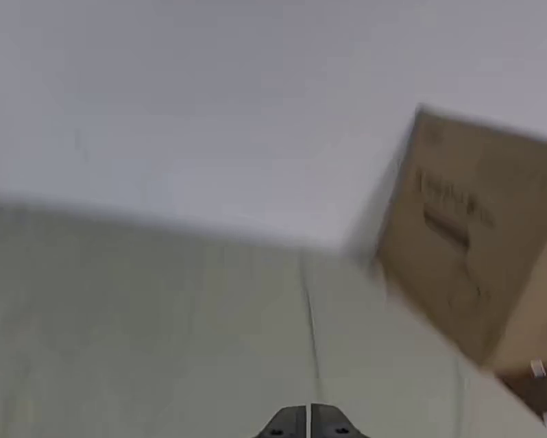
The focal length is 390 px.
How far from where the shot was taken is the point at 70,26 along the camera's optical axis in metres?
0.864

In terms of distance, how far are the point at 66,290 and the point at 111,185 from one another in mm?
444

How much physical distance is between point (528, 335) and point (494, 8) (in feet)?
3.454

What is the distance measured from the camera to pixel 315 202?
1177 mm

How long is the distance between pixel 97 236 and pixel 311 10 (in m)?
0.813

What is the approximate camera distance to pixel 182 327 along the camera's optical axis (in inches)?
25.35

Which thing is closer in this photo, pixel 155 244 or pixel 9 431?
pixel 9 431

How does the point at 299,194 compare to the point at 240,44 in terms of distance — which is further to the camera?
the point at 299,194

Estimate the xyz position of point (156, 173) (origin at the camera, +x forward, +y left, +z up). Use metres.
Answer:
(1.047, 0.323, 0.127)

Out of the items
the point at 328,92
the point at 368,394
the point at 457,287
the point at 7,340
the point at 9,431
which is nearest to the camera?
the point at 9,431

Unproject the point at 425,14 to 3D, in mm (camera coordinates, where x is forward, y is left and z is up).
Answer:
(1034, -449, 636)

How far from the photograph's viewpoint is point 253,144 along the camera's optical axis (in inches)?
42.47

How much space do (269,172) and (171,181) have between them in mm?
280

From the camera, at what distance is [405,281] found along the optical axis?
3.435 ft

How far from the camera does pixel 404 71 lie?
1.090 meters

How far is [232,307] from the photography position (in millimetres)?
756

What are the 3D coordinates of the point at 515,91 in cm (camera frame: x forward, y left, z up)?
(117.8, -85.3, 47.7)

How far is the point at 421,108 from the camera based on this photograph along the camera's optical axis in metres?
1.140

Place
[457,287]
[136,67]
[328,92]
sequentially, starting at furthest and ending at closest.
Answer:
[328,92] → [136,67] → [457,287]

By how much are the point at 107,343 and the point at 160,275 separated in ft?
0.877

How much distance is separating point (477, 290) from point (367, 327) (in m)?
0.263

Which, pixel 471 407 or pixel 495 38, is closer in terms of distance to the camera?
pixel 471 407

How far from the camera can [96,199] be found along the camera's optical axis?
1031 mm
